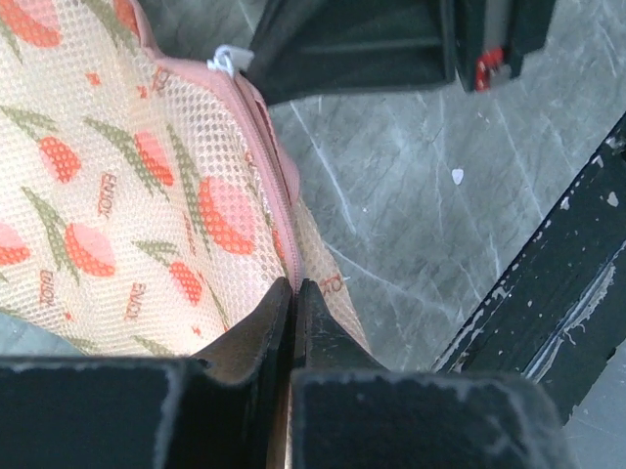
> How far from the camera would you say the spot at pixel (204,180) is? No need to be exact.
I'd estimate 6 in.
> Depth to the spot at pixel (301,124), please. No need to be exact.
Around 10 in.
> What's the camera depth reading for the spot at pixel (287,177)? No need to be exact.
Estimated at 6 in.
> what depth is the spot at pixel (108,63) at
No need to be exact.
I'd estimate 7 in.
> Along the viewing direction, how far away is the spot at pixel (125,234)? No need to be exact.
8 in, roughly.
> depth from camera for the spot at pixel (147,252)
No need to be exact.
About 8 in.
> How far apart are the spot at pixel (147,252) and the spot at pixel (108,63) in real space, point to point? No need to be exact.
Around 3 in, point to point.
